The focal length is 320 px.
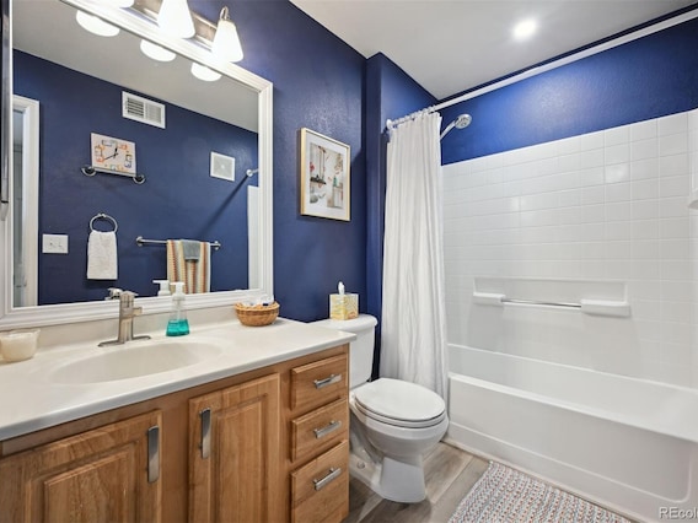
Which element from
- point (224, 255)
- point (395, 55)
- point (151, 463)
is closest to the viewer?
point (151, 463)

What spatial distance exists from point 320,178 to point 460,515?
5.83ft

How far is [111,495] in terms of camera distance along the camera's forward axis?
67 centimetres

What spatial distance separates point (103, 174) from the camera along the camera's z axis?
112 centimetres

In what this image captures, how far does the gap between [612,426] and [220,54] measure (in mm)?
2379

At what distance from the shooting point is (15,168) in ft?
3.16

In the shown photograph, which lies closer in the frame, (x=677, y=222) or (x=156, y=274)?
(x=156, y=274)

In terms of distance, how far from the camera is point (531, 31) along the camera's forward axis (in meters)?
1.98

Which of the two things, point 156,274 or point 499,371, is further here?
point 499,371

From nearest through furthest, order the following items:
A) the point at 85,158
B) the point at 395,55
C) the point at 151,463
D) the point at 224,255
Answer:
the point at 151,463, the point at 85,158, the point at 224,255, the point at 395,55

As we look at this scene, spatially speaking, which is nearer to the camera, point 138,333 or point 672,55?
point 138,333

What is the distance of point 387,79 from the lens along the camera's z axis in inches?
86.5

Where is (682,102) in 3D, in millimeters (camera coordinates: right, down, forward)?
(1934, -924, 1856)

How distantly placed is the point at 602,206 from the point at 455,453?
1.79 meters

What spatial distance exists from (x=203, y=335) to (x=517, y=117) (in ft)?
8.52

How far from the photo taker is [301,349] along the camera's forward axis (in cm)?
106

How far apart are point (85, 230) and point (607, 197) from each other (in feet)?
8.99

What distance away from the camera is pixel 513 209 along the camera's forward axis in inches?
93.9

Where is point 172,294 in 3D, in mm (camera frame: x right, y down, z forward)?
(-713, 131, 1266)

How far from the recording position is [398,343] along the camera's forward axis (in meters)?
2.00

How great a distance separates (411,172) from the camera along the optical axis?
6.51 feet

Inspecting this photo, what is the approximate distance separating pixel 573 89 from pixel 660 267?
50.9 inches

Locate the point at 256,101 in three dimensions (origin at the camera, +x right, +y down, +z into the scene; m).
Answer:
(-0.46, -0.80, 1.57)
